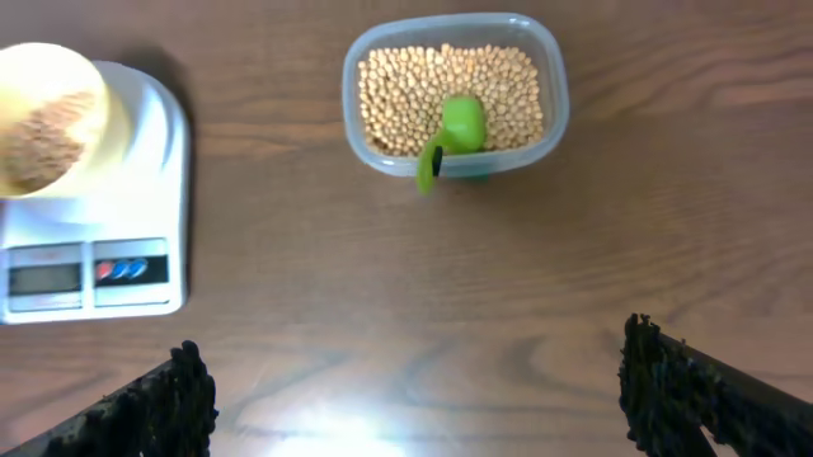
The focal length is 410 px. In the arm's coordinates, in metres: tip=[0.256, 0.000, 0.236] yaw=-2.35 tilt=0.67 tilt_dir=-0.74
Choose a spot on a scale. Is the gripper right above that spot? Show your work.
Scale: pixel (94, 246)
Spot straight below the gripper: (414, 342)
Gap right in the image ≈ -0.265 m
Gap up in the image ≈ 0.075 m
Image right, in the arm's axes = (cos(yaw), sin(yaw)) = (cos(-2.35), sin(-2.35)) = (-0.703, -0.711)
Image up, in the arm's axes = (-sin(yaw), cos(yaw)) = (0.711, -0.703)
Move = gap right × image right + gap up × image up = -0.265 × (-0.703, -0.711) + 0.075 × (0.711, -0.703) = (0.240, 0.136) m
New position = tip + move = (0.256, 0.000) + (0.240, 0.136) = (0.496, 0.136) m
Distance to move = √(0.240² + 0.136²) = 0.276 m
Lined up (within 0.02 m)? 0.276 ≥ 0.02, so no
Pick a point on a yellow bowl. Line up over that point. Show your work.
Yellow bowl: pixel (46, 74)
Spot straight below the gripper: (414, 342)
Gap right in the image ≈ -0.288 m
Gap up in the image ≈ 0.203 m
Image right, in the arm's axes = (cos(yaw), sin(yaw)) = (cos(-2.35), sin(-2.35)) = (-0.703, -0.711)
Image up, in the arm's axes = (-sin(yaw), cos(yaw)) = (0.711, -0.703)
Move = gap right × image right + gap up × image up = -0.288 × (-0.703, -0.711) + 0.203 × (0.711, -0.703) = (0.347, 0.062) m
New position = tip + move = (0.256, 0.000) + (0.347, 0.062) = (0.603, 0.062) m
Distance to move = √(0.347² + 0.062²) = 0.352 m
Lined up already (within 0.02 m)? 0.352 ≥ 0.02, so no
